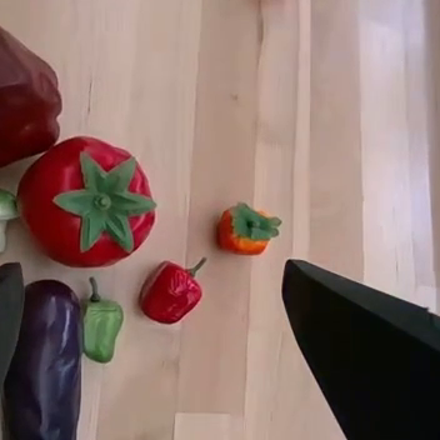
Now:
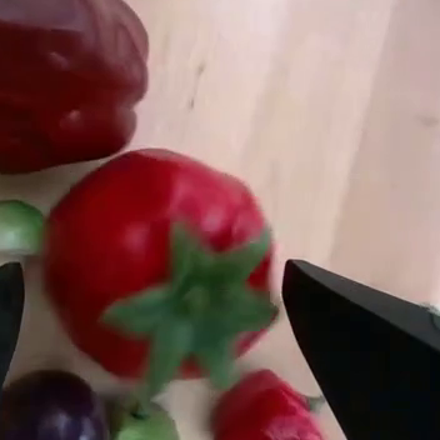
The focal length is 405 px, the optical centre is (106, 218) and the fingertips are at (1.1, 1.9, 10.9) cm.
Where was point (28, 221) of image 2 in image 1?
[4, 199]
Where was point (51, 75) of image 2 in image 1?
[12, 109]
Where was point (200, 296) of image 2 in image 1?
[105, 200]
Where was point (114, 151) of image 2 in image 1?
[50, 145]
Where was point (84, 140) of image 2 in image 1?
[33, 141]
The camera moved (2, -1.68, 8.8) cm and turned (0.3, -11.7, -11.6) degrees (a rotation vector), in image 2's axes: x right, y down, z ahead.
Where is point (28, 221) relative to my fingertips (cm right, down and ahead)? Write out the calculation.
In image 1: (4, 199)
Lens distortion: small
Corrected for the turn = (4, 199) rotated by (-0.3, 11.7, 11.6) degrees = (94, 190)
Parallax in x = 94 - 28 = 66 px
Pixels from centre = 94 - 106 = -12 px
Depth = (focal length * move right - pixels from centre * move ahead) / parallax = (405 * 2 - (-12) * 8.8) / 66 = (810 - (-105.6)) / 66 = 915.6 / 66 = 13.9 cm
Right of the camera = (x - centre x) * depth / focal length = (28 - 106) * 13.9 / 405 = -2.7 cm
Down from the camera = (y - centre y) * depth / focal length = (221 - 218) * 13.9 / 405 = 0.1 cm
Offset = (right, down, depth) - fingertips = (-2.7, 0.1, 13.9) - (1.1, 1.9, 10.9) = (-3.8, -1.8, 3.0) cm
Between the fingers? no
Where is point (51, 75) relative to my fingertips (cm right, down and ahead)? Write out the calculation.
In image 1: (12, 109)
Lens distortion: small
Corrected for the turn = (12, 109) rotated by (-0.3, 11.7, 11.6) degrees = (119, 105)
Parallax in x = 119 - 51 = 68 px
Pixels from centre = 119 - 106 = 13 px
Depth = (focal length * move right - pixels from centre * move ahead) / parallax = (405 * 2 - 13 * 8.8) / 68 = (810 - 114.4) / 68 = 695.6 / 68 = 10.2 cm
Right of the camera = (x - centre x) * depth / focal length = (51 - 106) * 10.2 / 405 = -1.4 cm
Down from the camera = (y - centre y) * depth / focal length = (75 - 218) * 10.2 / 405 = -3.6 cm
Offset = (right, down, depth) - fingertips = (-1.4, -3.6, 10.2) - (1.1, 1.9, 10.9) = (-2.5, -5.5, -0.7) cm
Between the fingers? no
